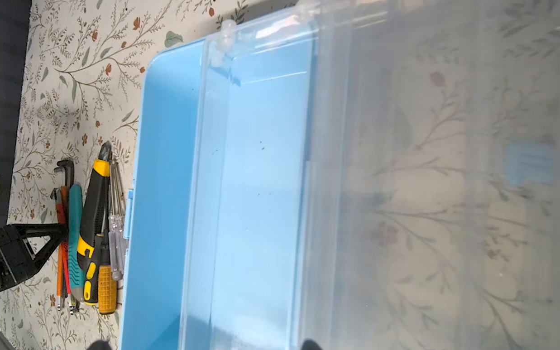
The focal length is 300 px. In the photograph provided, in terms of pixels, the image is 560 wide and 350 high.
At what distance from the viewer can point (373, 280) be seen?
22.4cm

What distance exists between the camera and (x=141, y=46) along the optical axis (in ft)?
1.20

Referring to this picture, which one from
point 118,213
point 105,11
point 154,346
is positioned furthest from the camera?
point 105,11

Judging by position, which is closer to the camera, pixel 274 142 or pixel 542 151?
pixel 542 151

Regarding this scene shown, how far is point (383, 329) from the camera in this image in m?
0.22

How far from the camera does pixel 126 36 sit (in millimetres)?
380

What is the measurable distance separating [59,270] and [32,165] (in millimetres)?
223

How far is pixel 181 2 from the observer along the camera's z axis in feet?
1.10

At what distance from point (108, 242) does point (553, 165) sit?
387 mm

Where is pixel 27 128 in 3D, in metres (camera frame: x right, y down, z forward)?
(-0.502, -0.090, 0.512)

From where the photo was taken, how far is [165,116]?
0.777 ft

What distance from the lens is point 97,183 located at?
362 mm

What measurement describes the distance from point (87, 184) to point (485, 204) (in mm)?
437

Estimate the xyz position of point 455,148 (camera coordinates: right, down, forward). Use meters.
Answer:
(0.100, -0.014, 0.215)

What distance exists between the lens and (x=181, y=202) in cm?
25.1

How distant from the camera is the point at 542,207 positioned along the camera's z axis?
0.20 m

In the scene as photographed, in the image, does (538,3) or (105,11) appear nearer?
(538,3)

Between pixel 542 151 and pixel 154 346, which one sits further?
pixel 154 346

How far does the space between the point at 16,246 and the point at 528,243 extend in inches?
17.80

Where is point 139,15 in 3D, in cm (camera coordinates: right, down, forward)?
(-18.3, -19.7, 37.3)

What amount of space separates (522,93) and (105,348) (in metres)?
0.24

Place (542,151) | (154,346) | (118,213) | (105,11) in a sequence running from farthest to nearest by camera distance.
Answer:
(105,11), (118,213), (154,346), (542,151)

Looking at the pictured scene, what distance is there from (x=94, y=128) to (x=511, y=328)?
1.512 ft
